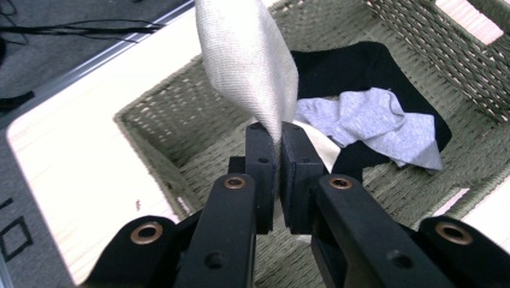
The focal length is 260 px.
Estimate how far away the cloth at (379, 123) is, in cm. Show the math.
Physical span ≈ 16.3 cm
Endpoints: (309, 99), (434, 142)
Span in pixels = √((434 − 309)² + (142 − 99)²) = 132 px
Distance from the camera = focal length × physical span ÷ span in pixels = 260 × 16.3 ÷ 132 = 32.1 cm
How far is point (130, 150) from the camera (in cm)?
36.7
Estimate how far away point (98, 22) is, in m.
1.253
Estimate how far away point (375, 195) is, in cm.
32.6
